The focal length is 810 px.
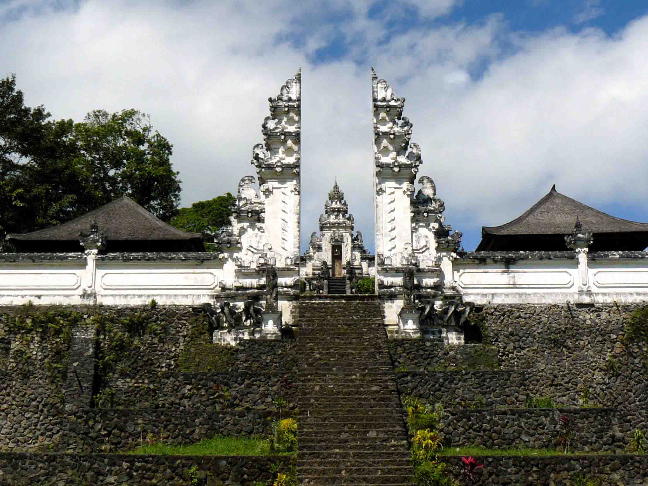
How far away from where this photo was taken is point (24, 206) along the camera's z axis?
28822mm

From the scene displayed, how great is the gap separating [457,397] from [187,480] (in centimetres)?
565

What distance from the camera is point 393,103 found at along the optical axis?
2222cm

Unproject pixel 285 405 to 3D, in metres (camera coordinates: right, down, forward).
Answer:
(-0.76, 3.23, 16.11)

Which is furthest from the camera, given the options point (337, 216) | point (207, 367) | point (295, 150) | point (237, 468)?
point (337, 216)

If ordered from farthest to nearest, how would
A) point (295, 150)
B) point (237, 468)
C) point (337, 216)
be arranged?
1. point (337, 216)
2. point (295, 150)
3. point (237, 468)

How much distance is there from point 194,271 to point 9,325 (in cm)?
463

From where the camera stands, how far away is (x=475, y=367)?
18.1m

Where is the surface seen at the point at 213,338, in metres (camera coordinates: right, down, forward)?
(-2.67, 2.31, 19.78)

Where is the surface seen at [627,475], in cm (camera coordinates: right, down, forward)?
(560, 429, 1490)

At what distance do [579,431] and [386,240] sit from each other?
7.42 m

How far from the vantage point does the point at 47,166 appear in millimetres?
29862

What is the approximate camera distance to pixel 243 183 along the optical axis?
21.7 metres

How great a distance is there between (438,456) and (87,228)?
12.5 meters

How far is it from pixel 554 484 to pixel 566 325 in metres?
6.12

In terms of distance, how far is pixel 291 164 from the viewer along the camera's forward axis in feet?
71.2

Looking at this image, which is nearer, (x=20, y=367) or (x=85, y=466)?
(x=85, y=466)

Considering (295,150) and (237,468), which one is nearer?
(237,468)

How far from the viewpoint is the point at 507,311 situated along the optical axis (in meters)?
20.4

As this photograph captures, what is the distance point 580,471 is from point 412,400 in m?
3.43

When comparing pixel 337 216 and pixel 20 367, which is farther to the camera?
pixel 337 216

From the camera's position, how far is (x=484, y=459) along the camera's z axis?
47.9ft

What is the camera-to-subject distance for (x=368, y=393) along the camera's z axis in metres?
16.2
